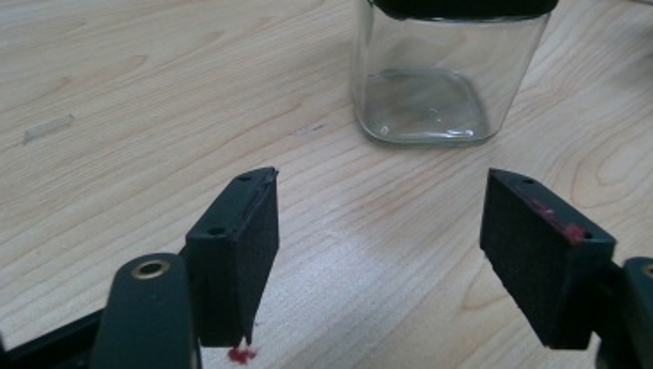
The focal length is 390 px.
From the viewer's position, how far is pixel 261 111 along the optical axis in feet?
0.668

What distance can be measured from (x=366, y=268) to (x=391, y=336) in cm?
2.6

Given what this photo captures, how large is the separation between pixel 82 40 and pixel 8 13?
0.226 feet

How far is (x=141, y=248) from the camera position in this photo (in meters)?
0.150

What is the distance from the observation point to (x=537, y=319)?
0.076 metres

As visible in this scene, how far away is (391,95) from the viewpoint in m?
0.171

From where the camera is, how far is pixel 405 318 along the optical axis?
13.2 centimetres

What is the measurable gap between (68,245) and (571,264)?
0.541ft

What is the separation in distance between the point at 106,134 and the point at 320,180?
108 millimetres

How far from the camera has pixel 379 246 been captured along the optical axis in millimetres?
151

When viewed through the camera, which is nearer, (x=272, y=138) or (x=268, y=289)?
(x=268, y=289)

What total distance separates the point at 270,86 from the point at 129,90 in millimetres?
76

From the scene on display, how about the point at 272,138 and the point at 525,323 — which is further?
the point at 272,138

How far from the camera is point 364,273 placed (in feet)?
0.470

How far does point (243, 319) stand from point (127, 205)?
0.364 ft

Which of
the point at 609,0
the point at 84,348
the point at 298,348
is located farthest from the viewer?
the point at 609,0

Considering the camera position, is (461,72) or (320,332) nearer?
(320,332)

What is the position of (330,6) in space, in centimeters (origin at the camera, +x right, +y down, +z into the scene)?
(0.4, -13.3, 28.4)

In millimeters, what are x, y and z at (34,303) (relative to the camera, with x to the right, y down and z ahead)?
(-99, 41, 136)

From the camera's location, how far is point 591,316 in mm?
67

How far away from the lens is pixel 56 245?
0.151 m

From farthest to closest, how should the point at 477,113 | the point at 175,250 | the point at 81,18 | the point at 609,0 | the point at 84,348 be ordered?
the point at 609,0
the point at 81,18
the point at 477,113
the point at 175,250
the point at 84,348

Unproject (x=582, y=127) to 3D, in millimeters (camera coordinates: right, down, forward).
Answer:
(136, -30, 197)
